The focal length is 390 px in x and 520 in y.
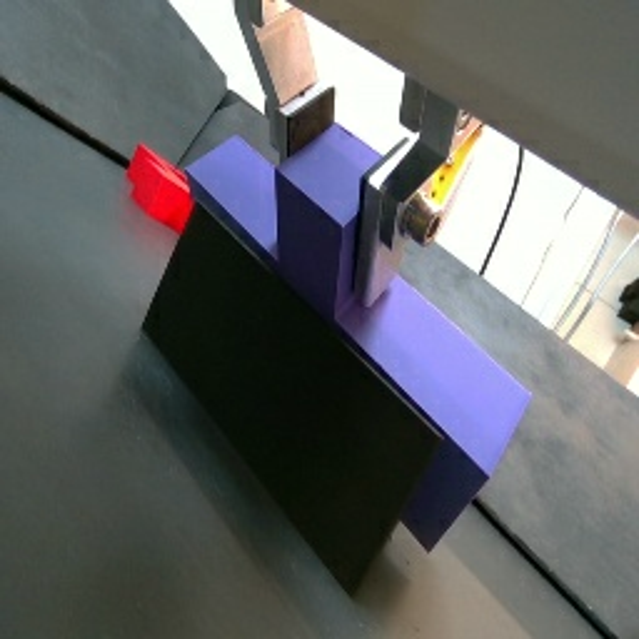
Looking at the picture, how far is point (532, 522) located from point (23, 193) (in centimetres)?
38.5

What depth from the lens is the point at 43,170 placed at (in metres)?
0.24

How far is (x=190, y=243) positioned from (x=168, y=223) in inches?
8.41

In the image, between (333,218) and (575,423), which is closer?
(333,218)

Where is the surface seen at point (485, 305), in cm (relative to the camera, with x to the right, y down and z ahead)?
(19.0, -1.4, 42.7)

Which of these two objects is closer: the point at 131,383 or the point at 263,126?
the point at 131,383

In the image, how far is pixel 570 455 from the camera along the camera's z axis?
1.129 ft

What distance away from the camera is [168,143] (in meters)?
0.49

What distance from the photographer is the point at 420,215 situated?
110 millimetres

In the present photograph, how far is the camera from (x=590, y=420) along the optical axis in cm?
36.3

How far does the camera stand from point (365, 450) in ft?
0.42

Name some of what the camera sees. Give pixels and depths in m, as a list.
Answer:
- fixture [290, 438]: 0.138 m

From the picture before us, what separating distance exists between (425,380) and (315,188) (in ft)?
0.20

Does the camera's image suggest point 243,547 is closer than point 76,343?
Yes

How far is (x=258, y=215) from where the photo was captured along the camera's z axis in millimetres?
165

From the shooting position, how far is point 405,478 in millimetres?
122

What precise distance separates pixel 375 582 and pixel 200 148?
1.637 ft

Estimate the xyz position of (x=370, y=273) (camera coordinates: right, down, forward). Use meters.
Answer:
(0.019, -0.012, 0.127)
